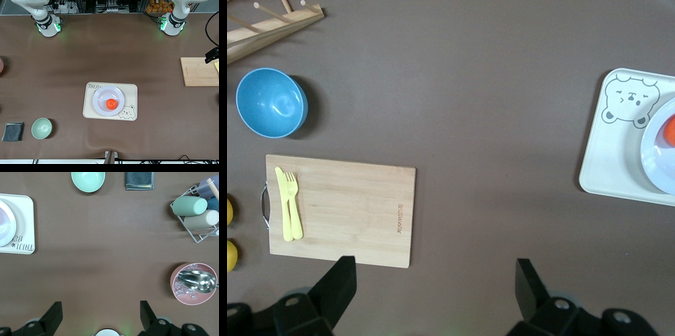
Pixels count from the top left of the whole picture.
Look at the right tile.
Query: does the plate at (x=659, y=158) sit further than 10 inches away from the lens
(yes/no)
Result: Yes.
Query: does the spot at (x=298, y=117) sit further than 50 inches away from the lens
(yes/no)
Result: No.
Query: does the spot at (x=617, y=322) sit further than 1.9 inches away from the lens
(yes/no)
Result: Yes.
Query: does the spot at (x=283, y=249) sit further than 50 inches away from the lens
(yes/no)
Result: No.
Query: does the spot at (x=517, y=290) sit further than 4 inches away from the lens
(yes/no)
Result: Yes.
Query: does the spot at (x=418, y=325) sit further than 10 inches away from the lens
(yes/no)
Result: Yes.
